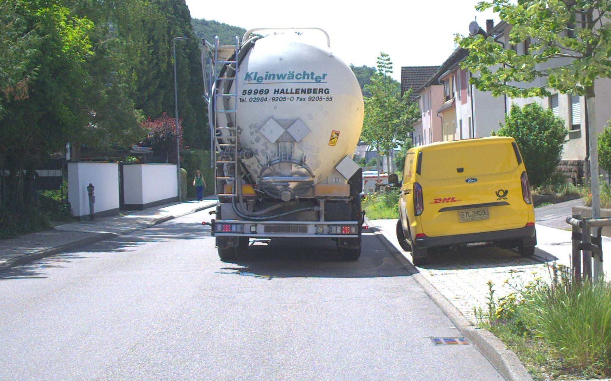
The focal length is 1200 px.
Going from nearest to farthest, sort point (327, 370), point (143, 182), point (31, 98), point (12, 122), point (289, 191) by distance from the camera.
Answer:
point (327, 370)
point (289, 191)
point (31, 98)
point (12, 122)
point (143, 182)

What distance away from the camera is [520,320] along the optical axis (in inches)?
423

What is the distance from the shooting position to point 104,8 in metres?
30.1

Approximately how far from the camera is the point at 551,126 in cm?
3681

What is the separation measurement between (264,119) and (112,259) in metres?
4.63

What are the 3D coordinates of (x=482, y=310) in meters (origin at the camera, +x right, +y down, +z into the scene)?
(1.92, 1.29, 12.96)

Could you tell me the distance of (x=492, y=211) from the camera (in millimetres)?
18310

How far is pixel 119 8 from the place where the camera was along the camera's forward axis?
36069 mm

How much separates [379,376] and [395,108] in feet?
101

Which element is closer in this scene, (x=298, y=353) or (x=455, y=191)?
(x=298, y=353)

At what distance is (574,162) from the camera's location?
130 feet

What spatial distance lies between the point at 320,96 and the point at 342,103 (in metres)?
0.36

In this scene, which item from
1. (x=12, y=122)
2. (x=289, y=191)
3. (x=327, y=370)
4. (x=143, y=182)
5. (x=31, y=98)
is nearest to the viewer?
(x=327, y=370)

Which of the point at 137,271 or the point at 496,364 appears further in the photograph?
the point at 137,271

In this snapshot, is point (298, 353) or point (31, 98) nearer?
point (298, 353)

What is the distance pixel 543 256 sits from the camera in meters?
18.9

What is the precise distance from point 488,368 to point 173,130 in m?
51.5

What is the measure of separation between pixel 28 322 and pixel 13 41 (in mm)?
10536

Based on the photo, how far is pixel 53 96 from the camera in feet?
87.2

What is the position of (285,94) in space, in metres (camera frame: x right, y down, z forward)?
(-0.31, -1.46, 18.34)

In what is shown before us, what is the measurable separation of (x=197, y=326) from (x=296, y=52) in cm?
755

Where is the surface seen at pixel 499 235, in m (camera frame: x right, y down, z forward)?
(2.98, 0.69, 18.32)

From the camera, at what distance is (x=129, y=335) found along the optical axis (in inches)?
441
